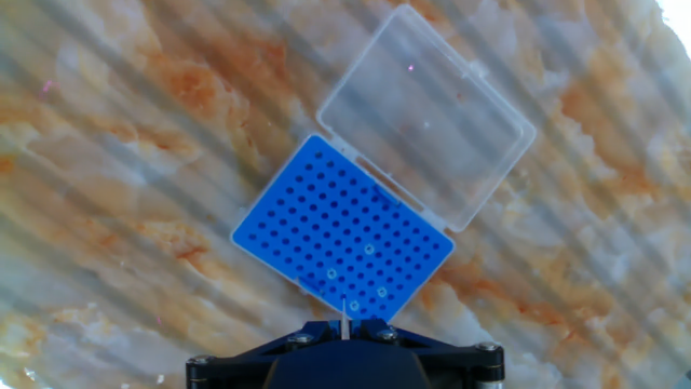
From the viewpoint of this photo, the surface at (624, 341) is 42.3 cm away.
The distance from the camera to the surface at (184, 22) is 28.2 cm.
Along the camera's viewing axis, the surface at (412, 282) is 32.4 cm out.
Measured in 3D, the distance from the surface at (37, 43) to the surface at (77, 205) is 9.6 cm.
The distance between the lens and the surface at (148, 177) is 30.5 cm.
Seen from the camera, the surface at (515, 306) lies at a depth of 38.8 cm.
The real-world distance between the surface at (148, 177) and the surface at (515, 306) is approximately 28.7 cm.
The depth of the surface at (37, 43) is 27.2 cm.
